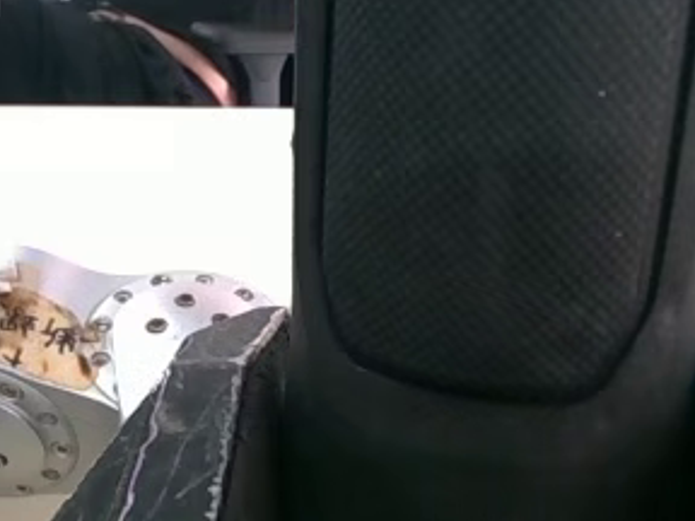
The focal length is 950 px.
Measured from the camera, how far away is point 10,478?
244mm

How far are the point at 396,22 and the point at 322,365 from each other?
0.085 ft

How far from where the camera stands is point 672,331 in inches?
2.65

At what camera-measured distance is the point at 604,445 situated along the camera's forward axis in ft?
0.225

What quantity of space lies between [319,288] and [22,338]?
0.620ft

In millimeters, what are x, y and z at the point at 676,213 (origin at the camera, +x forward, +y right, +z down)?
(63, 22, -3)

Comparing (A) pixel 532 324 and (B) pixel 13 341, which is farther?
(B) pixel 13 341

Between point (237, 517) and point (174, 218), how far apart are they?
433 millimetres

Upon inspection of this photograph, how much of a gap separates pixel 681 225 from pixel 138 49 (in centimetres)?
136.1

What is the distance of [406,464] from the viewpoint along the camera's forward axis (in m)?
0.070

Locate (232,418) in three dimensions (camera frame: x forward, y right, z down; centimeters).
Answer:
(7.0, -0.8, 1.1)

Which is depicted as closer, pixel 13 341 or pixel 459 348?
pixel 459 348

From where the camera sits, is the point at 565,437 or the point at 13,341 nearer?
the point at 565,437

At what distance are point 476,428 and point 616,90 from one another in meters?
0.025

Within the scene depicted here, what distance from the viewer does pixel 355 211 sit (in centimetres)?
6.6

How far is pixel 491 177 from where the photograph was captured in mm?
61

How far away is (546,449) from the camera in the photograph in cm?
6.8

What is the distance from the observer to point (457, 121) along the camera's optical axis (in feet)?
0.200

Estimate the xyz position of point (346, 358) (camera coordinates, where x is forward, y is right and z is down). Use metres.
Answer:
(0.070, 0.000, 0.007)

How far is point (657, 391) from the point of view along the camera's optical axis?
0.069m
